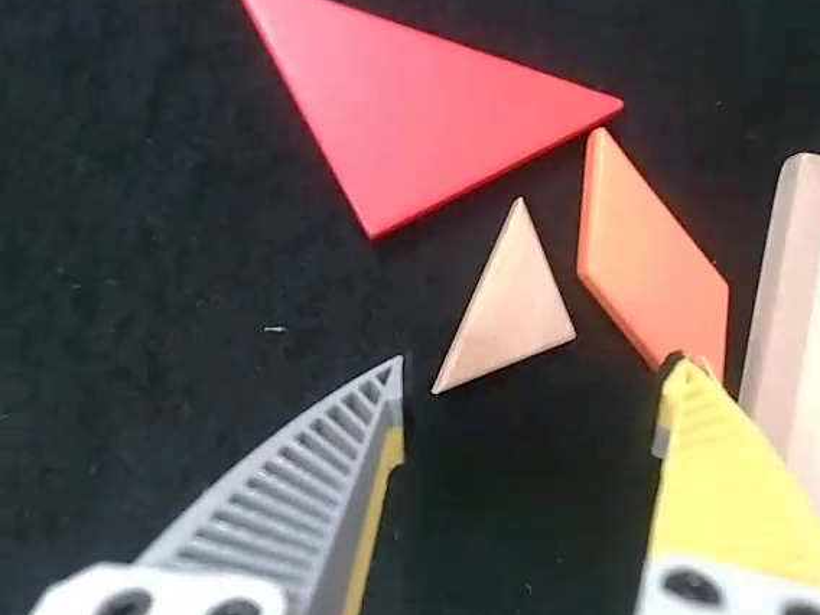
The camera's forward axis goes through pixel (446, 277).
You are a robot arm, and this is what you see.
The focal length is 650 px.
Q1. Where would the orange parallelogram be in the camera's coordinate system (x right, y down, z forward)? Give x, y, z in cm.
A1. [4.9, -0.5, 15.9]

